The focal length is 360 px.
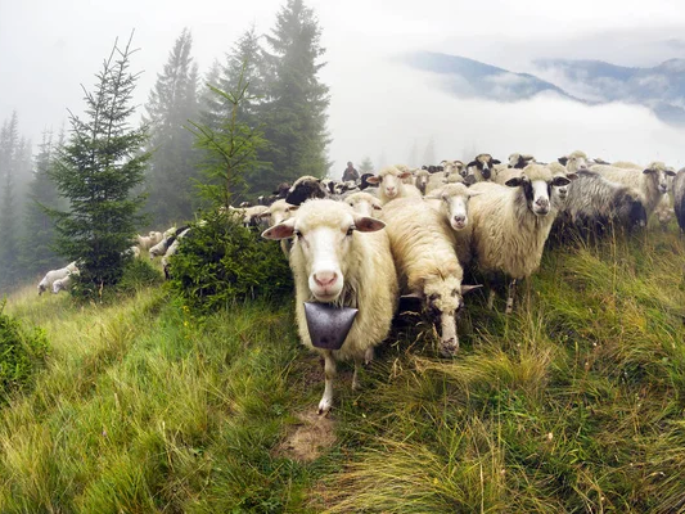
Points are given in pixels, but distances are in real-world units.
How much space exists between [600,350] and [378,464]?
2283mm

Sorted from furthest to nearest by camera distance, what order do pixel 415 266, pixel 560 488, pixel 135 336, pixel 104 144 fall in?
pixel 104 144
pixel 135 336
pixel 415 266
pixel 560 488

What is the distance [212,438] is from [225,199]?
372cm

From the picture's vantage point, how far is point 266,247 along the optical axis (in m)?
6.13

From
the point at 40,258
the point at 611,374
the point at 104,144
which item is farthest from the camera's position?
the point at 40,258

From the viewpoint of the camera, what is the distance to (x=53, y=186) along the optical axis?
36665 millimetres

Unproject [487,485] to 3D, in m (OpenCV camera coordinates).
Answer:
(0.91, 1.43, 2.23)

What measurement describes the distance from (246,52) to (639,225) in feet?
66.5

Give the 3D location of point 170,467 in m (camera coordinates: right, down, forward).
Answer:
(-1.38, 1.69, 2.95)

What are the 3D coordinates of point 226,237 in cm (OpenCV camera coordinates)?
(-180, -31, 571)

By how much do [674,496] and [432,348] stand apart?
205cm

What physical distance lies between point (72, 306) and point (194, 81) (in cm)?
2998

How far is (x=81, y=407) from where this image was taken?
3.73 meters

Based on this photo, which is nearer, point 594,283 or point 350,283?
point 350,283

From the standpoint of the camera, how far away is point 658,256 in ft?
16.4

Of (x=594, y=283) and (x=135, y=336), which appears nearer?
(x=594, y=283)

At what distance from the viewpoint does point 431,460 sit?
8.38 feet

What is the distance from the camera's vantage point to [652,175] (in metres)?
6.93

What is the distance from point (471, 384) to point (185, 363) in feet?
9.90

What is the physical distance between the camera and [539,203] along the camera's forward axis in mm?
4461

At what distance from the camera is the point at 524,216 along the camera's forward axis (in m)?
4.84

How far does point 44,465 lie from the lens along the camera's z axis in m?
3.11

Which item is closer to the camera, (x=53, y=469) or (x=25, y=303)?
(x=53, y=469)
